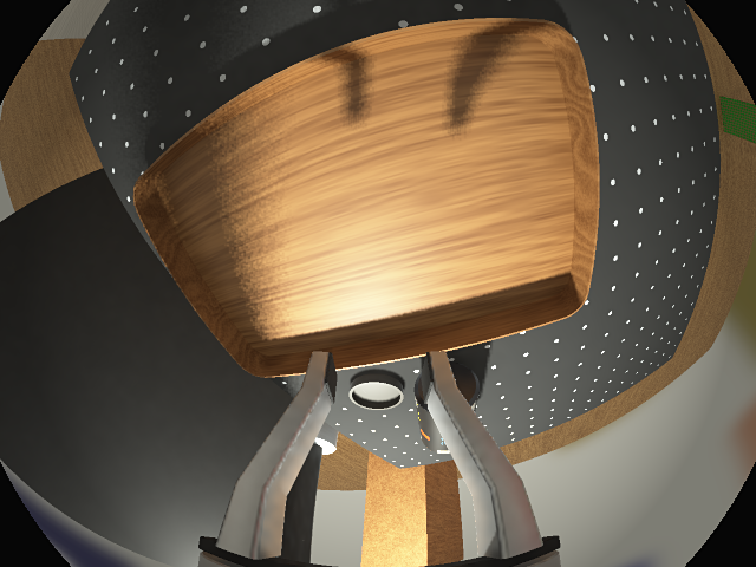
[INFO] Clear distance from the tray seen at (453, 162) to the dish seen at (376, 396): 5 centimetres
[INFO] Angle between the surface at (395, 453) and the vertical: 90°
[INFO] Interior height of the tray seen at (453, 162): 3 centimetres
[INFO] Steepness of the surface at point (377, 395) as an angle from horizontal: 0°
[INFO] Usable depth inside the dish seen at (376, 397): 1 centimetre
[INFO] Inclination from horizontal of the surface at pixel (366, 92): 0°
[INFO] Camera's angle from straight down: 33°
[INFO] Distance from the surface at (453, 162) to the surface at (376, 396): 27 centimetres
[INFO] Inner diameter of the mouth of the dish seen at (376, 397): 6 centimetres
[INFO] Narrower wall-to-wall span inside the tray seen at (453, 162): 22 centimetres
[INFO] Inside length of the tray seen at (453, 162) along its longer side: 34 centimetres
